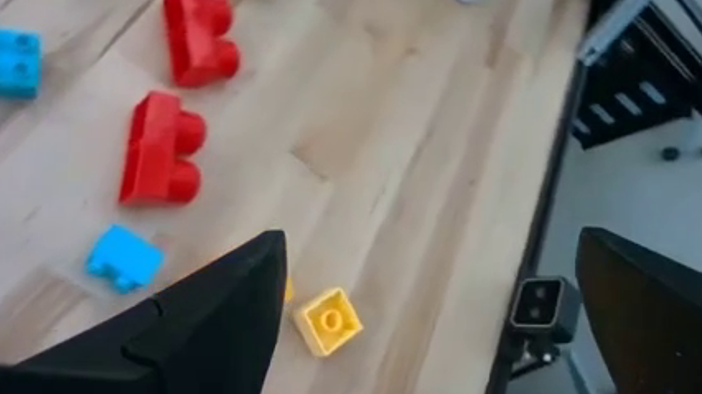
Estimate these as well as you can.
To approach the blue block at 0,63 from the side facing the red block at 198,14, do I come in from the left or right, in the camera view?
right

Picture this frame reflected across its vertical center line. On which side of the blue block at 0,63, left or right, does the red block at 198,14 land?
left

